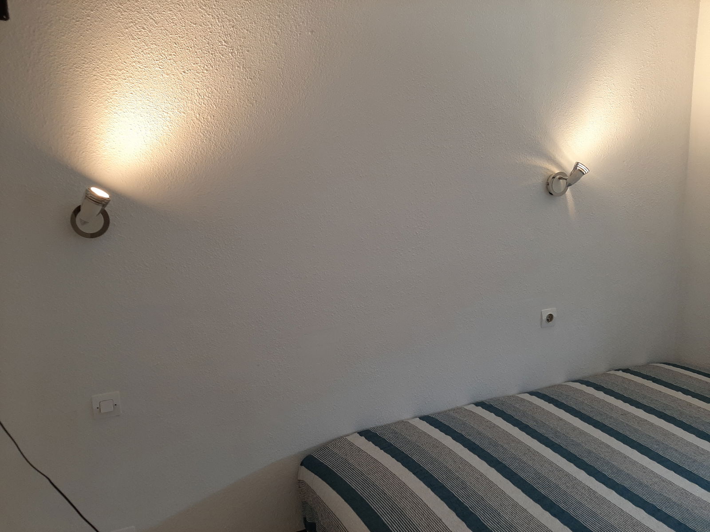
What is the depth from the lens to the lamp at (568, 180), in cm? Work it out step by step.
Edge pixels: (548, 192), (581, 163)
Real span across the view: about 18.6 cm
Span in pixels = sqrt((581 - 548)^2 + (192 - 163)^2) = 44 px
Focal length: about 530 px
Distance = focal length * real span / span in pixels = 530 * 18.6 / 44 = 224.0 cm
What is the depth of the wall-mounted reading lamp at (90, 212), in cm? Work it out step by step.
Edge pixels: (90, 186), (90, 238)
Real span across the view: about 15.2 cm
Span in pixels = 238 - 186 = 52 px
Distance = focal length * real span / span in pixels = 530 * 15.2 / 52 = 154.9 cm
